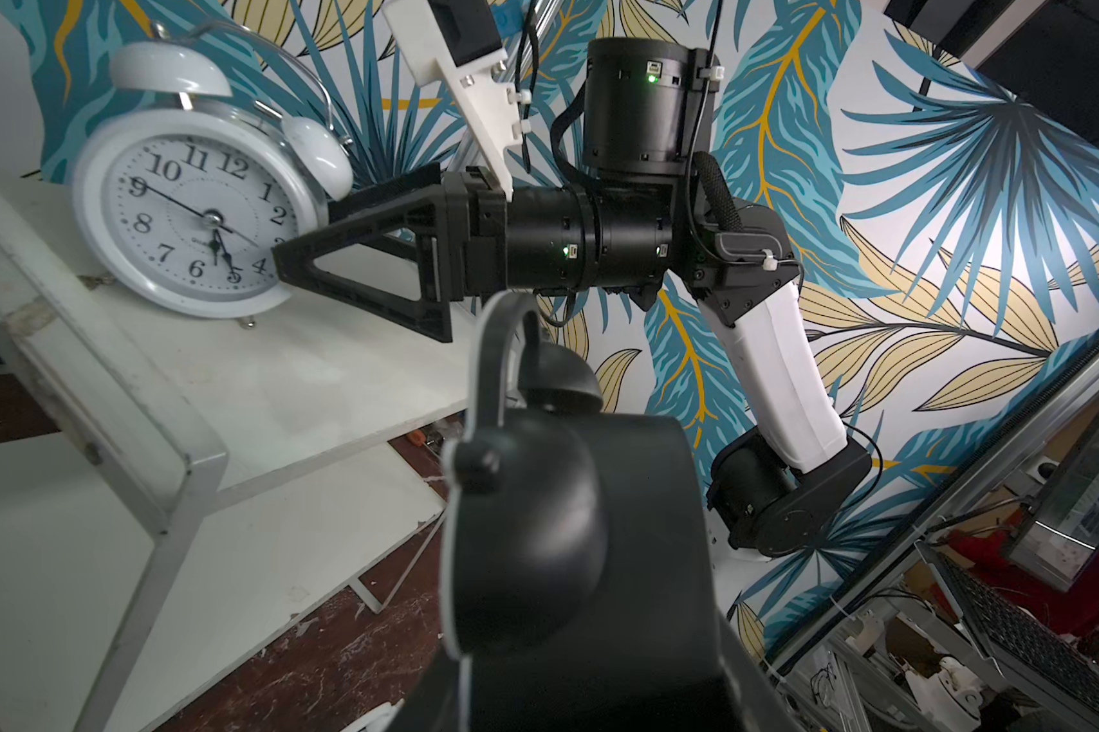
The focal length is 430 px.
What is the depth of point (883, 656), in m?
1.14
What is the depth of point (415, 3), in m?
0.18
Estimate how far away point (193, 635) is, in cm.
25.6
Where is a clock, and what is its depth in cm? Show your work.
Location: (204, 181)
Edge pixels: (145, 296), (239, 109)
Size in pixels = sqrt((239 - 145)^2 + (296 - 109)^2) = 209 px
Physical size: about 8.8 cm
Depth = focal length * physical size / size in pixels = 430 * 8.8 / 209 = 18.1 cm
